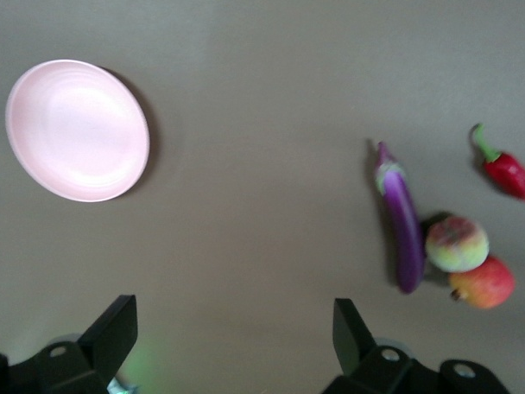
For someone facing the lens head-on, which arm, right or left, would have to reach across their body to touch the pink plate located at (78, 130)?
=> left
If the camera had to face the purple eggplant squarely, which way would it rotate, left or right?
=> right
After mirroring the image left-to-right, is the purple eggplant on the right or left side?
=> left
